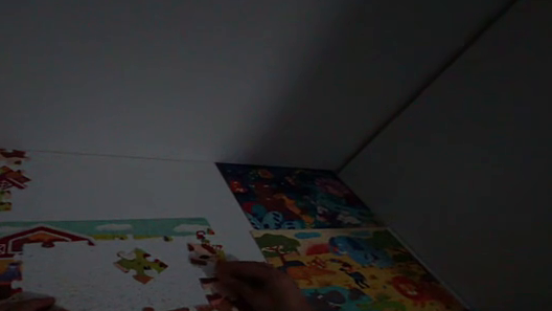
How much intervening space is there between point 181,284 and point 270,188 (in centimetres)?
35.1

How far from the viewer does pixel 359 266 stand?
54.3 centimetres

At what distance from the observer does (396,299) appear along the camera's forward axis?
502mm

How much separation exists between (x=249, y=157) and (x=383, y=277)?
382mm

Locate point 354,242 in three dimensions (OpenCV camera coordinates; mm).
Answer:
(142, 207, 609)

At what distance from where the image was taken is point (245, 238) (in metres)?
0.495

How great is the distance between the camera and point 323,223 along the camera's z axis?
629 mm

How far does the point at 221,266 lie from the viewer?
15.62 inches

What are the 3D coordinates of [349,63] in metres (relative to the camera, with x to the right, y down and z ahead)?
(0.114, -0.198, 0.689)

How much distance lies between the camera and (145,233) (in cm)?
41.4

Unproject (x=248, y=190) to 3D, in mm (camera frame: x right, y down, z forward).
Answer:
(-51, 85, 633)

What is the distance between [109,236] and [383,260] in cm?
46.6

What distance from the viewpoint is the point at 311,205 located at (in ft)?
2.189

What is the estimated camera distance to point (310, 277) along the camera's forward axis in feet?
1.539

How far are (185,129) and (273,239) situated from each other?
32.8 centimetres

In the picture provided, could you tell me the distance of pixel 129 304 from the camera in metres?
0.298
